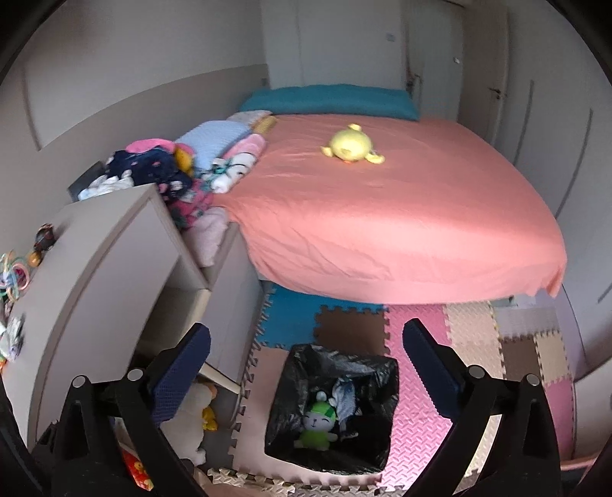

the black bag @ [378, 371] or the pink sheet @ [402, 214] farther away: pink sheet
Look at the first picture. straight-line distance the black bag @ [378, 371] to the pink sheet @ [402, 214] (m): 0.49
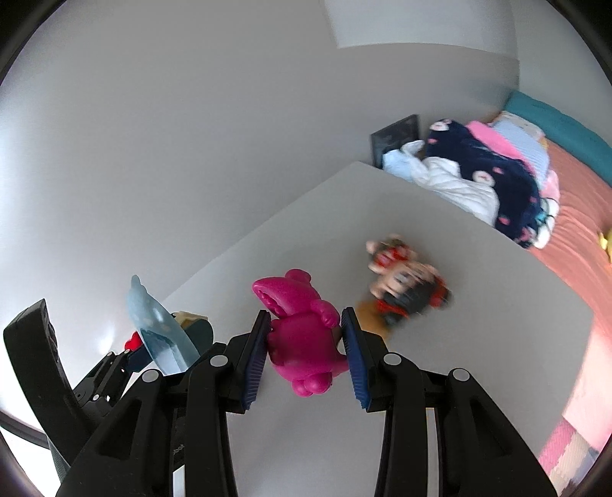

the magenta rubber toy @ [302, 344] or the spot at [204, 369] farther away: magenta rubber toy @ [302, 344]
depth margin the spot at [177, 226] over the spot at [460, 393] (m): 0.23
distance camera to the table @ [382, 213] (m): 0.31
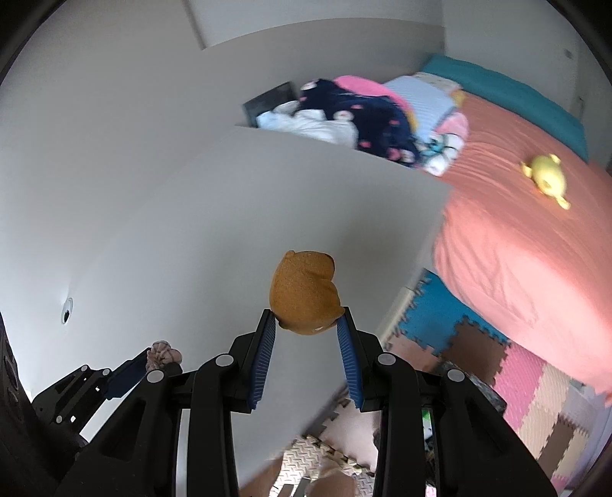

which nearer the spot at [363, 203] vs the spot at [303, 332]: spot at [303, 332]
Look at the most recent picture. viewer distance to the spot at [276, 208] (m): 0.30
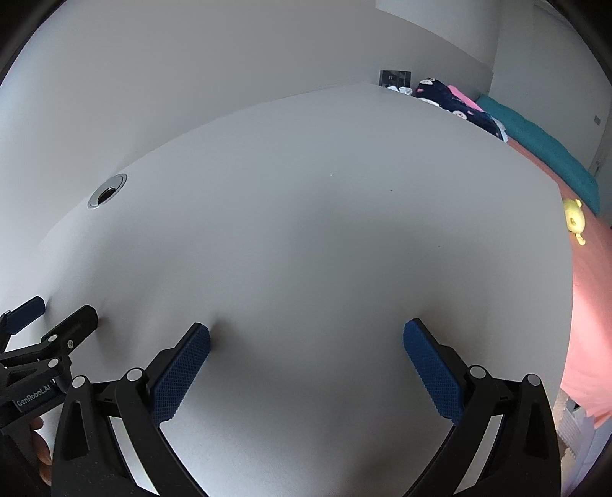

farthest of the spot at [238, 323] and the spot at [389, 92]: spot at [389, 92]
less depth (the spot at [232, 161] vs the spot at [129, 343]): spot at [129, 343]
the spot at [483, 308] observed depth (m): 0.12
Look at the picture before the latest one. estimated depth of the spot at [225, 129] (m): 0.48
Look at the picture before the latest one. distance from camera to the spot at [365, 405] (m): 0.06
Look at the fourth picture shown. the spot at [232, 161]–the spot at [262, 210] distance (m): 0.09
